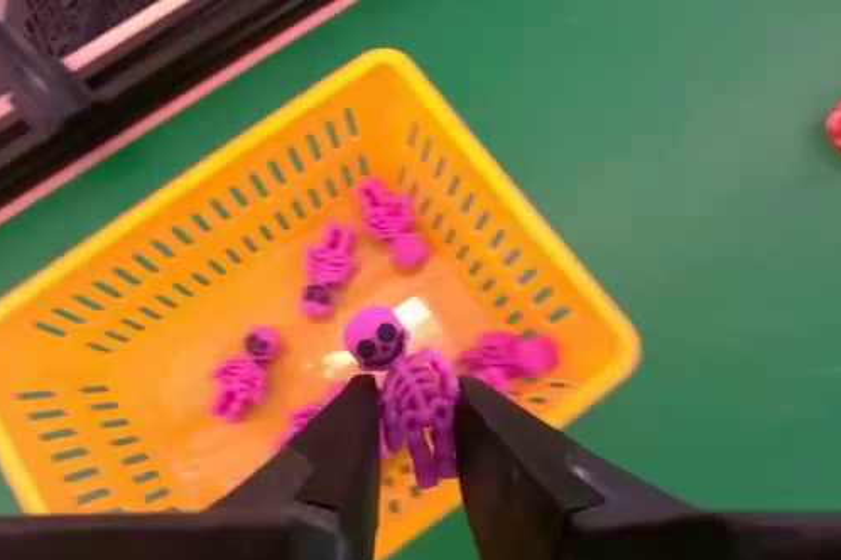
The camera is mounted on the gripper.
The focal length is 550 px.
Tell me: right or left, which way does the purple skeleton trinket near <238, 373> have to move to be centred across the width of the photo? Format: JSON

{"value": "right"}

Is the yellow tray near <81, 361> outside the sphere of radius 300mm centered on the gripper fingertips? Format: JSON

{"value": false}

